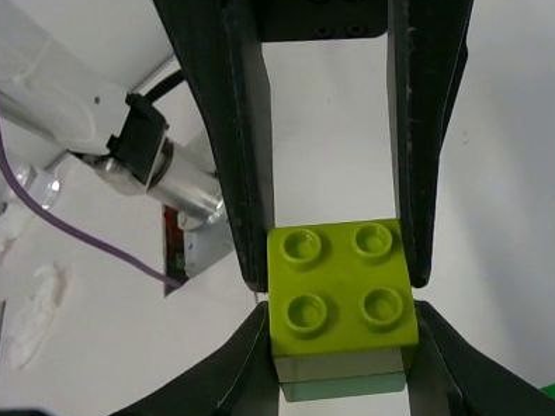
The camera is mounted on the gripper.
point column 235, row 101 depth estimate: 5 inches
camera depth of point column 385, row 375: 5 inches
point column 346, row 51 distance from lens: 24 inches
